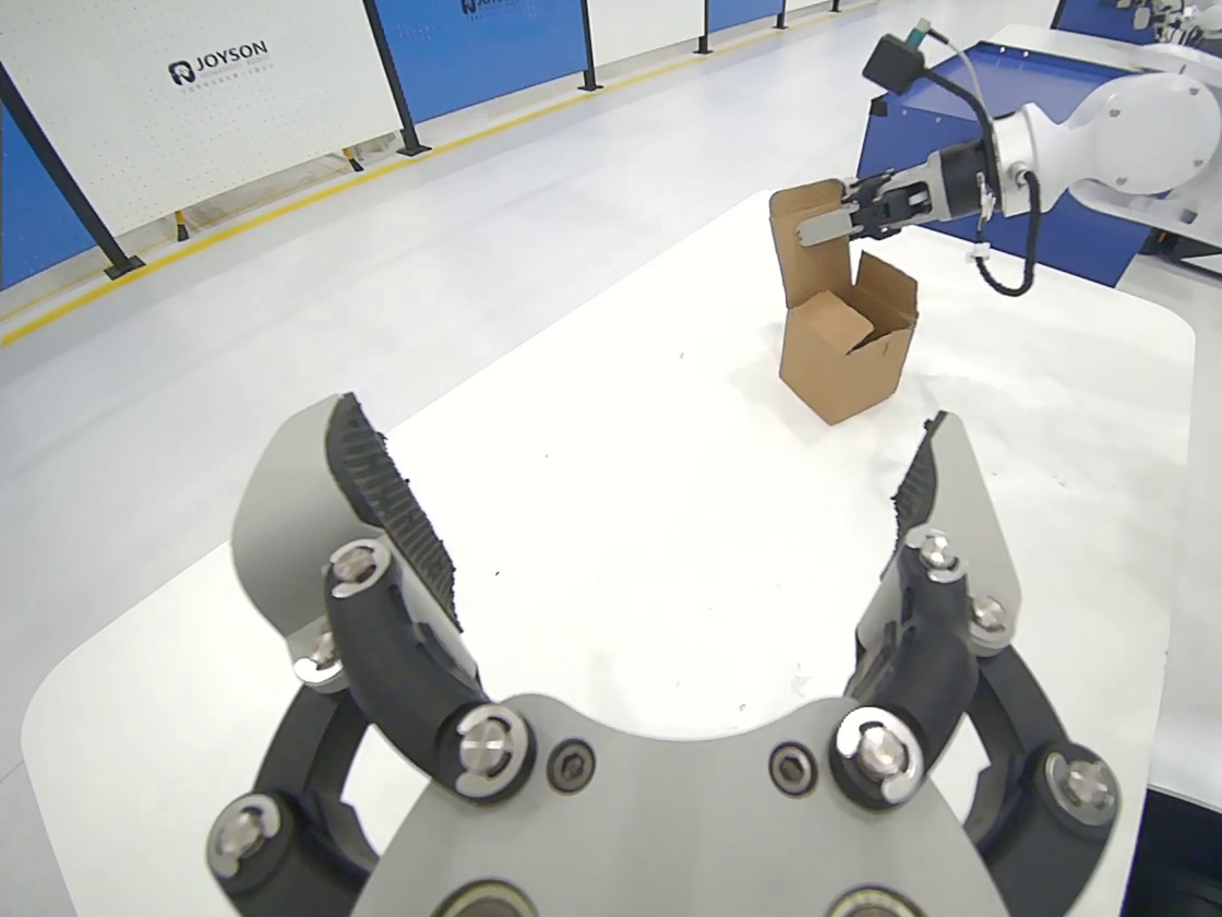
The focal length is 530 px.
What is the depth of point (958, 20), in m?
4.61
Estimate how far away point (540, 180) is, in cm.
247.5
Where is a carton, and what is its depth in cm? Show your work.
Pixel: (846, 344)
Opposite edges: (838, 182), (853, 414)
Apparent span = sqrt((853 - 838)^2 + (414 - 182)^2) = 232 px
Physical span ≈ 20.7 cm
Depth = focal length * physical span / apparent span = 530 * 20.7 / 232 = 47.3 cm
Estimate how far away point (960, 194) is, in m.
0.40
